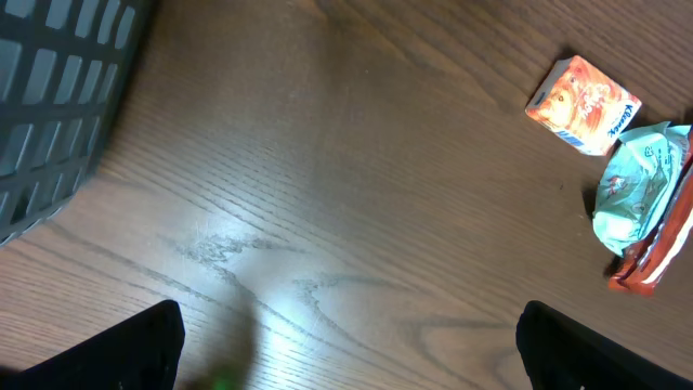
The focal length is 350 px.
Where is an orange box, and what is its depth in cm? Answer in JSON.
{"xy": [583, 106], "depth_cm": 28.3}
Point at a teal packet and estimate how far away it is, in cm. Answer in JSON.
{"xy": [636, 187], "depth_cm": 30.4}
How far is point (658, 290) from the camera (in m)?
0.365
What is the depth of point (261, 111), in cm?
28.8
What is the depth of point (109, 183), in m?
0.289
